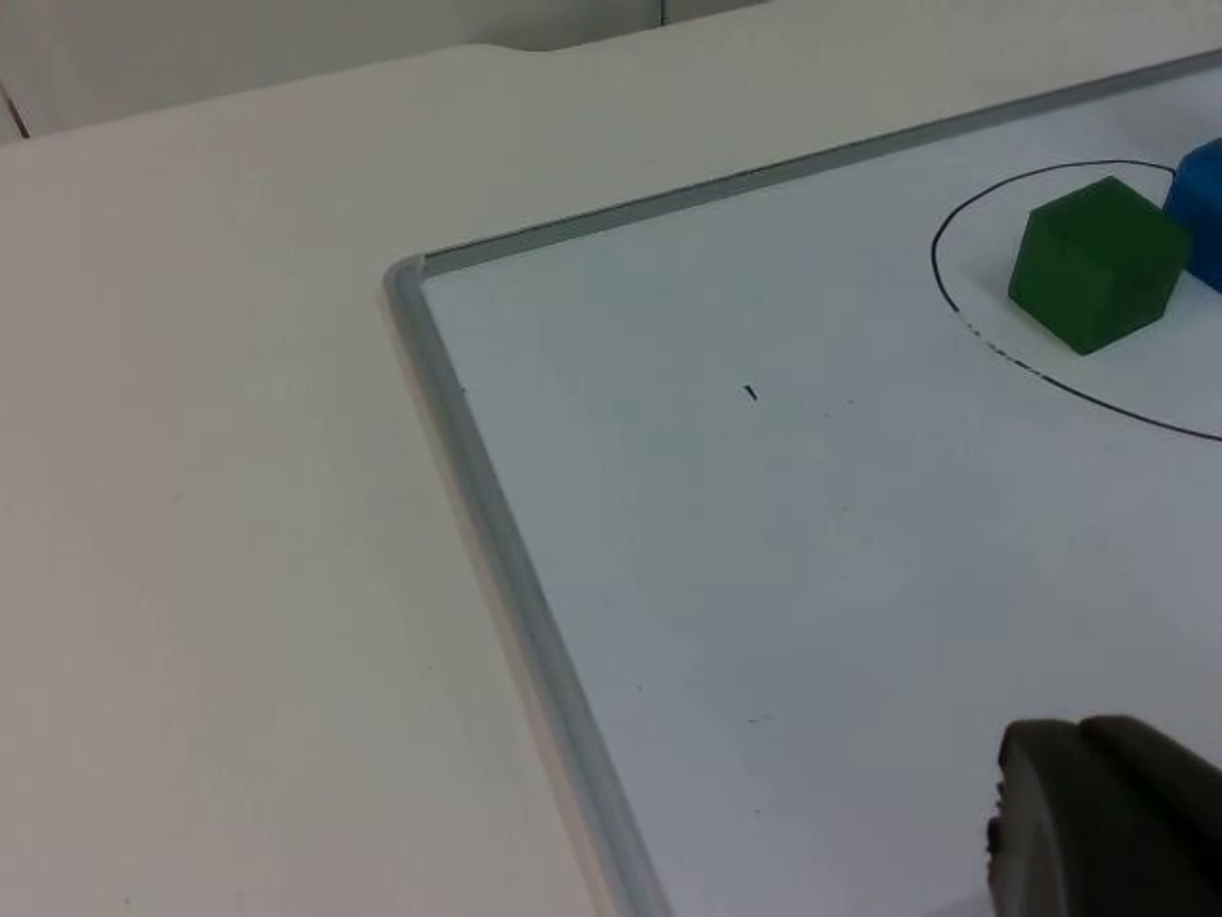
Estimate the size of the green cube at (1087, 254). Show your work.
Actual span: about 7.8 cm
Edges: (1034, 212), (1162, 315)
Apparent span = sqrt((1162 - 1034)^2 + (315 - 212)^2) = 164 px
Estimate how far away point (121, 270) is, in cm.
59.7
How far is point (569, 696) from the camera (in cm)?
42.8
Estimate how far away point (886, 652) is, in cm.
43.5
